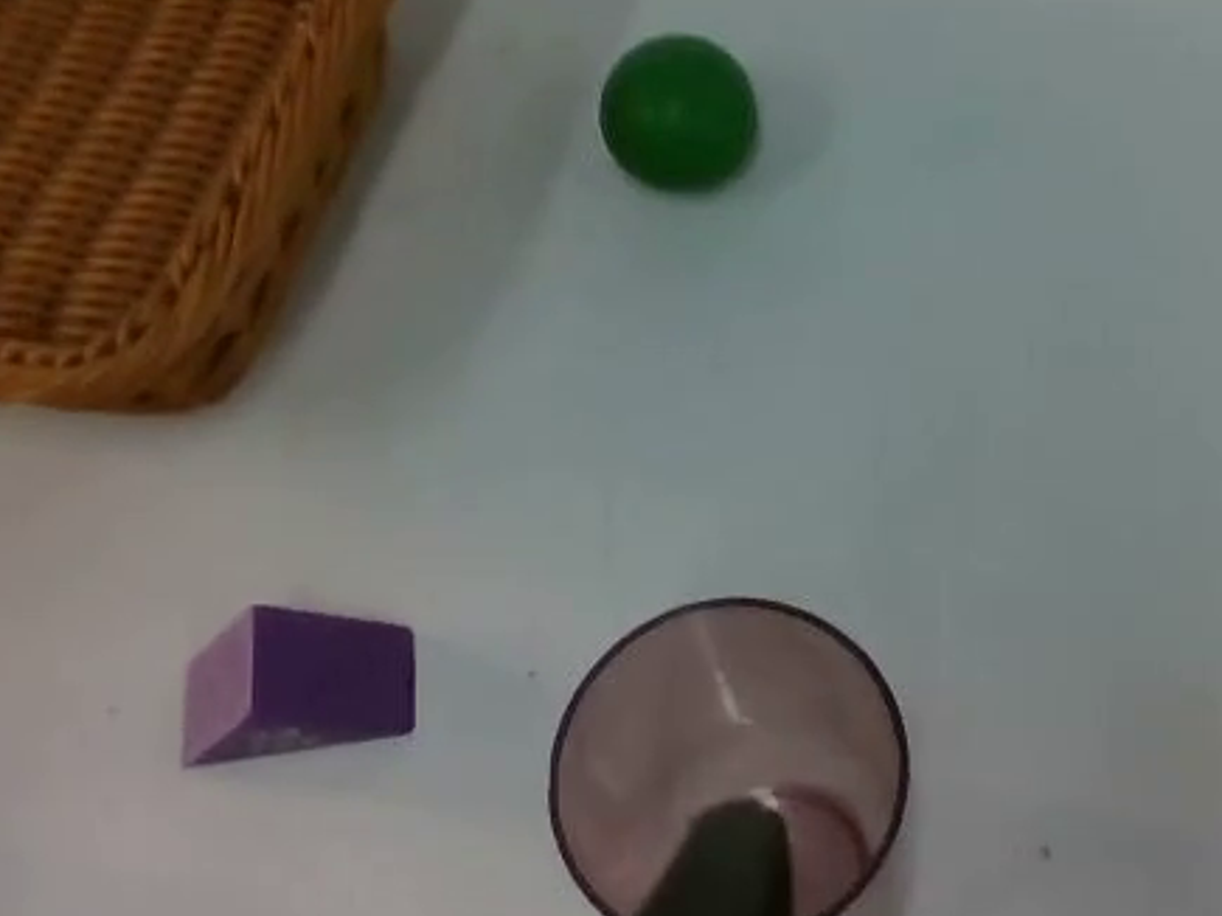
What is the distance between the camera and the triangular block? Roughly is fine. 16 inches
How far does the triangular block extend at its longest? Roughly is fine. 2 inches
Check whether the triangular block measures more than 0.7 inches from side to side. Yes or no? yes
